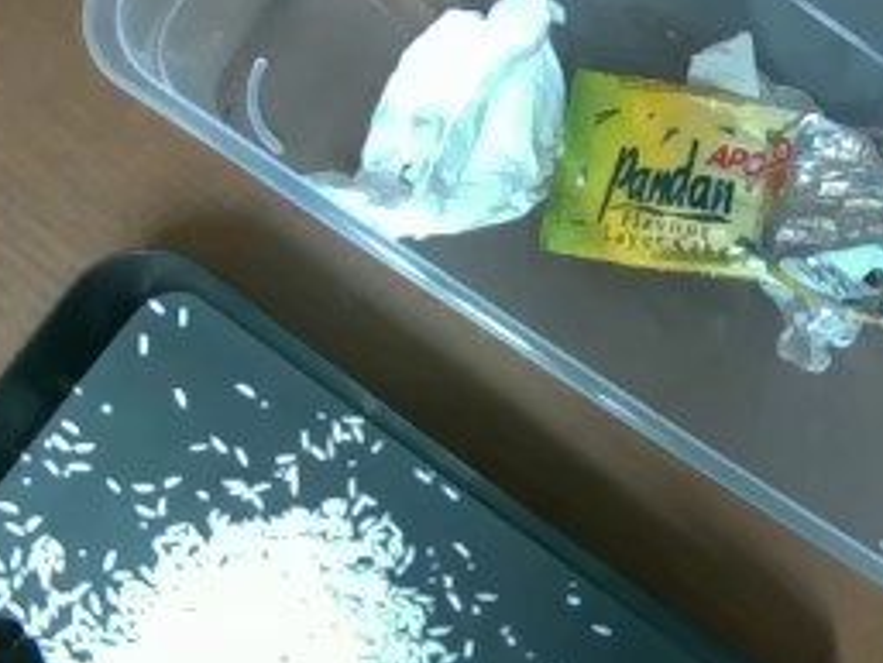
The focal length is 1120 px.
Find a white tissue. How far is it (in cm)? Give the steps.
Position in the image: (465, 121)
Endpoints: (397, 67), (547, 176)
Apparent span = √((547 - 397)² + (176 - 67)²) = 185 px
Physical span ≈ 5.5 cm
Distance from the camera = focal length × physical span / apparent span = 1120 × 5.5 / 185 = 33.3 cm
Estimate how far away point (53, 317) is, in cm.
32.8
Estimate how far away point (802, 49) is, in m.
0.328
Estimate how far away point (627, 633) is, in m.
0.359
